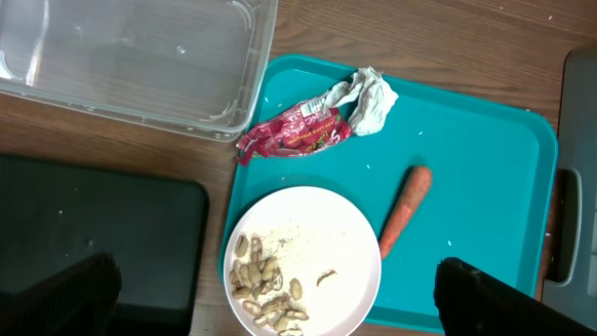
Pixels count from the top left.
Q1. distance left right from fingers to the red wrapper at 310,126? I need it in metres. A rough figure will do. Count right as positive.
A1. +0.04

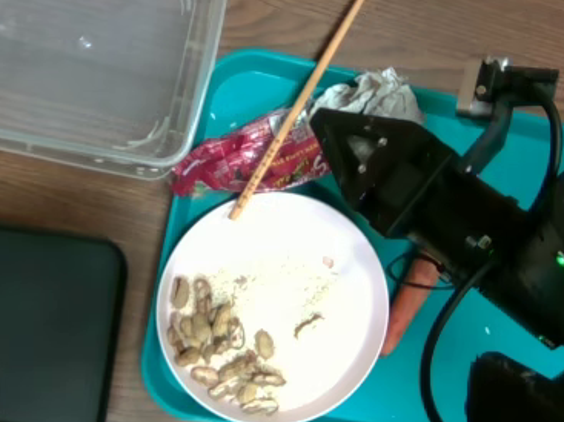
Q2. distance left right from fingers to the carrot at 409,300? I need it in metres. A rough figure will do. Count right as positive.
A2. +0.15

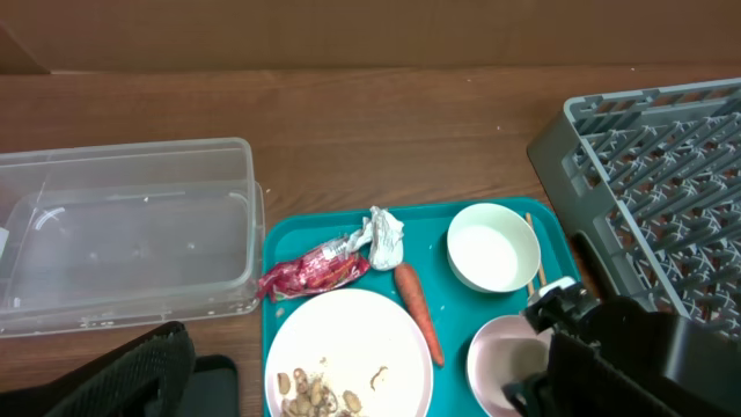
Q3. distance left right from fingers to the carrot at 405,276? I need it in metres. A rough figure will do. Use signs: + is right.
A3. +0.04

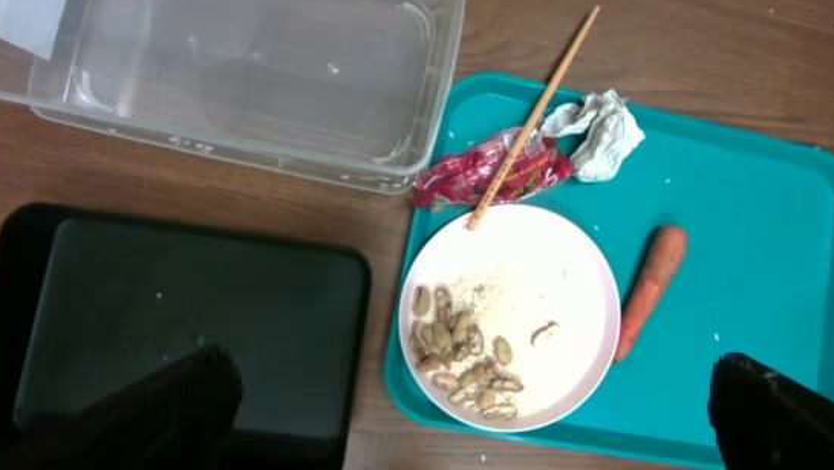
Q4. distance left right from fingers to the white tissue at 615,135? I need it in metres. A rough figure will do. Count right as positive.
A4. +0.11

